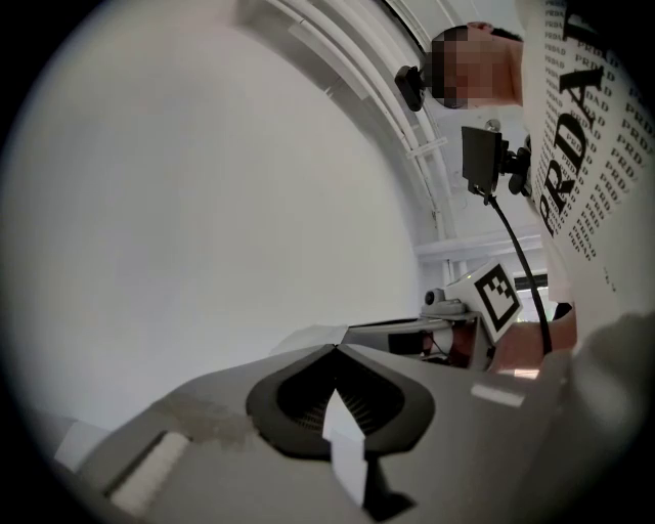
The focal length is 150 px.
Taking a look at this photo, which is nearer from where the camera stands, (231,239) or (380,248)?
(231,239)

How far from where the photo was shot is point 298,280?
54.8 cm

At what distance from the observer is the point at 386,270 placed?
1079 mm

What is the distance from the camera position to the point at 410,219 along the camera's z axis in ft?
5.77

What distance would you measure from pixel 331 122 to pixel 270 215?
84.7 centimetres

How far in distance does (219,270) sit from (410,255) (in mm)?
1697

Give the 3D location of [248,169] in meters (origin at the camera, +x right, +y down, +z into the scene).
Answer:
(-0.275, -0.314, 0.438)

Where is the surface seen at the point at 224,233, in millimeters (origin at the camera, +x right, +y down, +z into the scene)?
(-297, -81, 383)

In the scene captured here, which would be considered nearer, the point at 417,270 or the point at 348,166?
the point at 348,166

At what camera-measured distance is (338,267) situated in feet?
2.33

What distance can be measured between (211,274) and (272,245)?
0.683 feet

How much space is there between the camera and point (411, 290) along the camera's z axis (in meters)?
1.49

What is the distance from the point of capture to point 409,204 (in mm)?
1850

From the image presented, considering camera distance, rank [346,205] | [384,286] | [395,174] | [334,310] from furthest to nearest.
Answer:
1. [395,174]
2. [384,286]
3. [346,205]
4. [334,310]

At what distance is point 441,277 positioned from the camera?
167.5cm

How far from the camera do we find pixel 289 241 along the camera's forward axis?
537 millimetres

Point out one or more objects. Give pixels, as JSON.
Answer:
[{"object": "narrow white strip", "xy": [346, 450]}]

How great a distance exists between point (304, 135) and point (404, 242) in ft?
4.19
